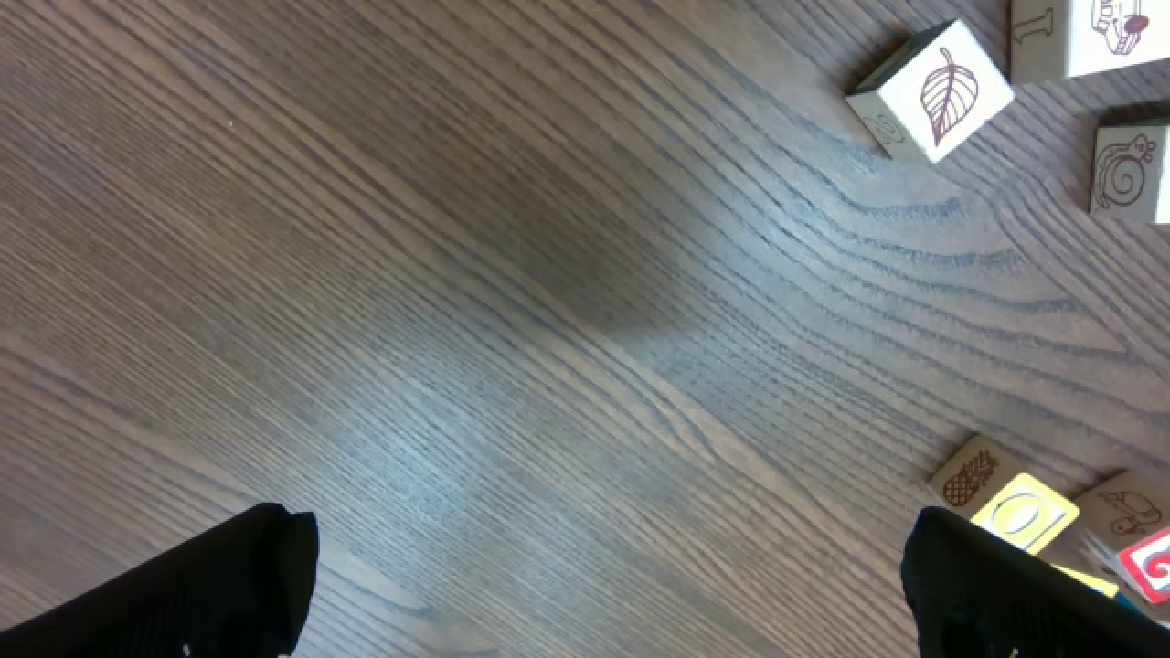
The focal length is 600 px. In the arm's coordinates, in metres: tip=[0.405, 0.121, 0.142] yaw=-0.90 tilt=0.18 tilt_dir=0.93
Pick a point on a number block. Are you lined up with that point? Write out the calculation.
Number block: pixel (993, 494)
Where the gripper would land: (602, 315)
Gap right in the picture: about 0.146 m
Gap up in the picture: about -0.057 m
Picture right, in the arm's axes = (cos(yaw), sin(yaw)) = (cos(-0.90), sin(-0.90)) = (0.622, -0.783)
Picture up, in the arm's axes = (-sin(yaw), cos(yaw)) = (0.783, 0.622)
Move = gap right * picture right + gap up * picture up = 0.146 * (0.622, -0.783) + (-0.057) * (0.783, 0.622) = (0.046, -0.150) m
Goal = tip + move = (0.405, 0.121) + (0.046, -0.150) = (0.451, -0.029) m
Length of the move = sqrt(0.046^2 + (-0.150)^2) = 0.157 m
Lined up (within 0.02 m)? 0.157 >= 0.02, so no
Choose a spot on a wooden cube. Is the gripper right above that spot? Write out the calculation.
Wooden cube: pixel (933, 94)
Where the gripper would land: (602, 315)
Gap right in the picture: about 0.098 m
Gap up in the picture: about 0.080 m
Picture right, in the arm's axes = (cos(yaw), sin(yaw)) = (cos(-0.90), sin(-0.90)) = (0.622, -0.783)
Picture up, in the arm's axes = (-sin(yaw), cos(yaw)) = (0.783, 0.622)
Move = gap right * picture right + gap up * picture up = 0.098 * (0.622, -0.783) + 0.080 * (0.783, 0.622) = (0.124, -0.027) m
Goal = tip + move = (0.405, 0.121) + (0.124, -0.027) = (0.529, 0.094) m
Length of the move = sqrt(0.124^2 + (-0.027)^2) = 0.127 m
Lined up (within 0.02 m)? 0.127 >= 0.02, so no
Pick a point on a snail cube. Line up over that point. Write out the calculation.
Snail cube: pixel (1130, 181)
Where the gripper would land: (602, 315)
Gap right in the picture: about 0.172 m
Gap up in the picture: about 0.055 m
Picture right, in the arm's axes = (cos(yaw), sin(yaw)) = (cos(-0.90), sin(-0.90)) = (0.622, -0.783)
Picture up, in the arm's axes = (-sin(yaw), cos(yaw)) = (0.783, 0.622)
Move = gap right * picture right + gap up * picture up = 0.172 * (0.622, -0.783) + 0.055 * (0.783, 0.622) = (0.150, -0.100) m
Goal = tip + move = (0.405, 0.121) + (0.150, -0.100) = (0.555, 0.021) m
Length of the move = sqrt(0.150^2 + (-0.100)^2) = 0.180 m
Already lined up (within 0.02 m)? 0.180 >= 0.02, so no
